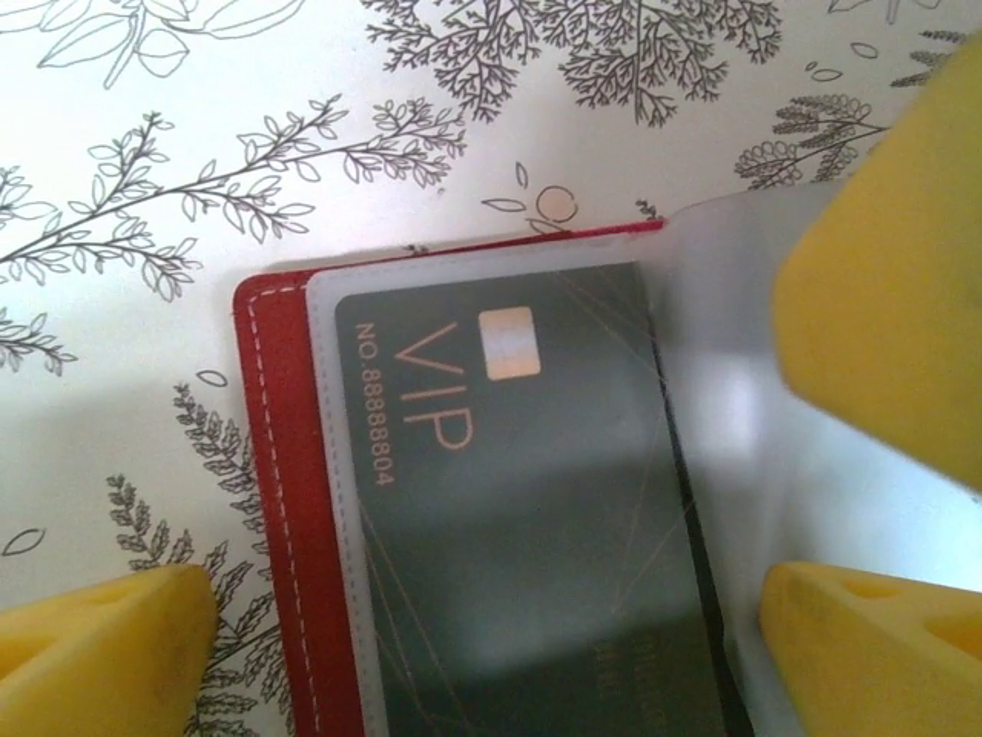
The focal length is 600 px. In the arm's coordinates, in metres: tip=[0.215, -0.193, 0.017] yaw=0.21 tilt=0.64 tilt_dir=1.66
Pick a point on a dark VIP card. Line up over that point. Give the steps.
Dark VIP card: pixel (537, 607)
Spot straight below the gripper: (507, 588)
Gap right in the picture ≈ 0.004 m
Gap up in the picture ≈ -0.002 m
Picture right, in the arm's axes = (cos(yaw), sin(yaw)) = (cos(0.21), sin(0.21)) = (0.978, 0.208)
Picture up, in the arm's axes = (-sin(yaw), cos(yaw)) = (-0.208, 0.978)
Move = gap right × picture right + gap up × picture up = 0.004 × (0.978, 0.208) + (-0.002) × (-0.208, 0.978) = (0.004, -0.001) m
Target = tip + move = (0.215, -0.193) + (0.004, -0.001) = (0.219, -0.194) m
Length of the move = √(0.004² + (-0.001)²) = 0.004 m
Lined up before moving (within 0.02 m)? 0.004 < 0.02, so yes
